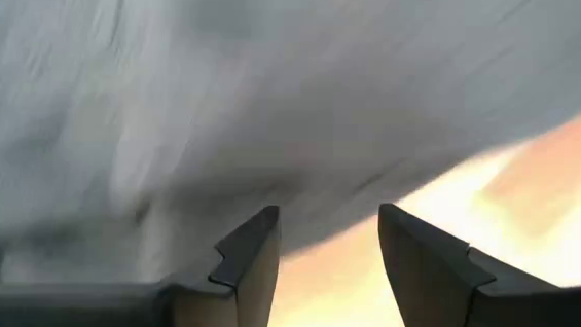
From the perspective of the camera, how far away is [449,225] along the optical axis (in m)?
0.148

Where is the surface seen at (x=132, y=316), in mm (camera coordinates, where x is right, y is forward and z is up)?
(-17, 35, -16)

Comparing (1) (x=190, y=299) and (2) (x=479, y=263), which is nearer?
(1) (x=190, y=299)

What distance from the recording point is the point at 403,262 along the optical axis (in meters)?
0.085

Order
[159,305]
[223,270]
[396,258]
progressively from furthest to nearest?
[396,258] > [223,270] > [159,305]

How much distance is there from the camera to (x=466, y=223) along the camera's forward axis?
148 millimetres

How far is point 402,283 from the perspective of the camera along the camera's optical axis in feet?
0.282

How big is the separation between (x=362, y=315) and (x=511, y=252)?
0.240 feet

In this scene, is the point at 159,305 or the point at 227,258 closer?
the point at 159,305

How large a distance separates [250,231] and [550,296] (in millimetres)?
60

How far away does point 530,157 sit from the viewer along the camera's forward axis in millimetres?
149

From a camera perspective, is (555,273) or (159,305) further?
(555,273)

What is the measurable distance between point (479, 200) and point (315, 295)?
87 mm

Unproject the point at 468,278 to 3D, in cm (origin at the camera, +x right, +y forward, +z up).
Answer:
(3.3, 6.0, -2.1)

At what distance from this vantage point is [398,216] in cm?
9.3

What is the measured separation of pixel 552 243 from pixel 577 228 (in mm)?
13

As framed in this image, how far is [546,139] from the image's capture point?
0.495 feet

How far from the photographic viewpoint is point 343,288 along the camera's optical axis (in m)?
0.152

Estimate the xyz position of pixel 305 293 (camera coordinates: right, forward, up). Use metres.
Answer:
(0.007, 0.153, -0.060)

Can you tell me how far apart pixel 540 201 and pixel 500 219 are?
20 mm

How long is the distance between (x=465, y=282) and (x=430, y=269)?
0.012 metres

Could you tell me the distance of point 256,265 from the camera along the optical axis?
0.070m

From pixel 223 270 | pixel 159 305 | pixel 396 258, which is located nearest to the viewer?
pixel 159 305
